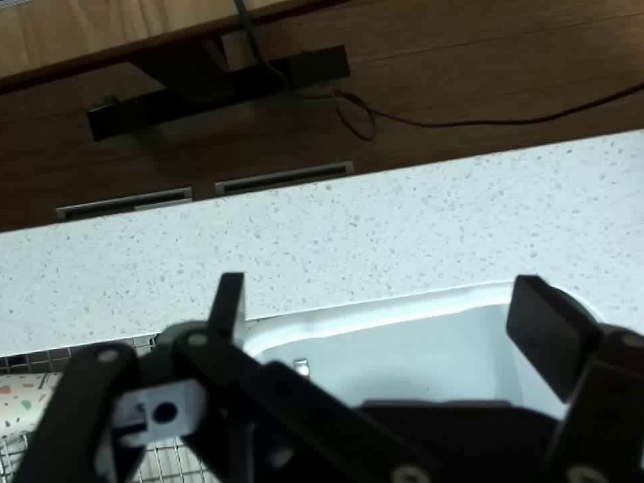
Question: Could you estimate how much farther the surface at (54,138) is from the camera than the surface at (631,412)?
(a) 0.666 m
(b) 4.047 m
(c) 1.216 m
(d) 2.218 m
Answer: c

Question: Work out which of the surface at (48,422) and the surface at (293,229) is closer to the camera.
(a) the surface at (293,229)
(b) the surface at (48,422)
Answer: b

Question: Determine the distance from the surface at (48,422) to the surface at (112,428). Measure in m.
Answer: 0.011 m.

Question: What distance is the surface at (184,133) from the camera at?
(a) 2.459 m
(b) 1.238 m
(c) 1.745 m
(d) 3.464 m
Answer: b

